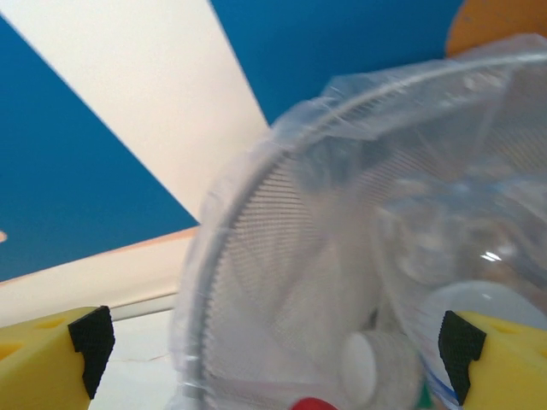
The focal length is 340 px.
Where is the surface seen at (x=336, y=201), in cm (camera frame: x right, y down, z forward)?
(4.3, -0.3, 22.4)

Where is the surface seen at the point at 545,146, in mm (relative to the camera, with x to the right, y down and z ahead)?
(155, -33, 188)

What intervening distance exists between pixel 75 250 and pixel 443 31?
446mm

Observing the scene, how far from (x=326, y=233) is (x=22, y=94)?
248 millimetres

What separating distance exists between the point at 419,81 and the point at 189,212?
0.878ft

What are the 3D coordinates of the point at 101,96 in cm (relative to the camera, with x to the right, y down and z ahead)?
(-13.1, -8.4, 25.6)

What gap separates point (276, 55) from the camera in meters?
0.24

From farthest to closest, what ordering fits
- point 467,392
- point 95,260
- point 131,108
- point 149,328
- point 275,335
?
1. point 149,328
2. point 95,260
3. point 131,108
4. point 275,335
5. point 467,392

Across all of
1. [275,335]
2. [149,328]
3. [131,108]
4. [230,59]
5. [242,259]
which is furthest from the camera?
[149,328]

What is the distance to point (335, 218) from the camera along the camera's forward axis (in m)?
0.23

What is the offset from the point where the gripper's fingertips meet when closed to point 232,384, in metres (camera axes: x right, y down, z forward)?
(-0.019, 0.045, 0.053)

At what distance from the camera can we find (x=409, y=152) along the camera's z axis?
207mm

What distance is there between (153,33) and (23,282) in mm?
427

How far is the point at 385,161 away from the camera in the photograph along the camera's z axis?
0.691 feet

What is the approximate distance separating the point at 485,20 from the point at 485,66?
92 mm

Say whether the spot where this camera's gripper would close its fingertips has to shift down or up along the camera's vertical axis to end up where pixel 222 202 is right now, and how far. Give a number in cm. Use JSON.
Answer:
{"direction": "up", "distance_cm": 3.5}

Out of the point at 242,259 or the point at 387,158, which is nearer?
the point at 242,259

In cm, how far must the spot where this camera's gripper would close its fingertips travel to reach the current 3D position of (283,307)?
13.2

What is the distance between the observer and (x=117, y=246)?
0.41 m

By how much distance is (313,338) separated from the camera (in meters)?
0.24

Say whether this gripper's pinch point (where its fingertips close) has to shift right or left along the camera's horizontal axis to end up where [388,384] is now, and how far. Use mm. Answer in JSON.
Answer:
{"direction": "right", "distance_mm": 60}

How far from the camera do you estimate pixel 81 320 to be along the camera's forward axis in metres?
0.08

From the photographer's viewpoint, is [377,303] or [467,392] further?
[377,303]

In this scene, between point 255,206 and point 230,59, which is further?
point 230,59

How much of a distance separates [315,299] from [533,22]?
9.93 inches

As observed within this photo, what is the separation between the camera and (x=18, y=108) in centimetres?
25.9

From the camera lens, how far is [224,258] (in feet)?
0.56
